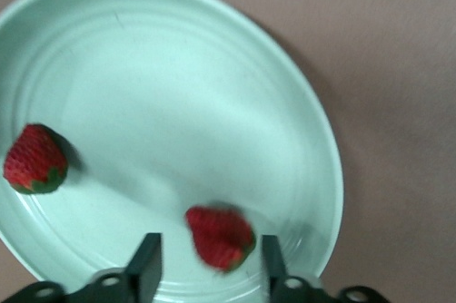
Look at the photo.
Operator: From where the fingers are now, what move reaches the pale mint-green plate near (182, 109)? Give all three directions. (in centimetres) Roughly is fine.
Robot: Left 1 cm, up 7 cm and forward 2 cm
Operator: Give me the fingertip distance to the strawberry near (34, 165). (in centimetres) Roughly is fine.
Robot: Approx. 10 cm
